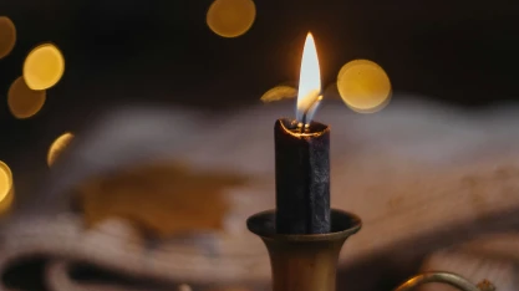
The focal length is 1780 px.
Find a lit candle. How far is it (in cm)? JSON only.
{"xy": [304, 158], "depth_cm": 65.0}
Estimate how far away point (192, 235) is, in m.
0.853
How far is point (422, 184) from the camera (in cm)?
86.0
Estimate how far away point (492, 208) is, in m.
0.833
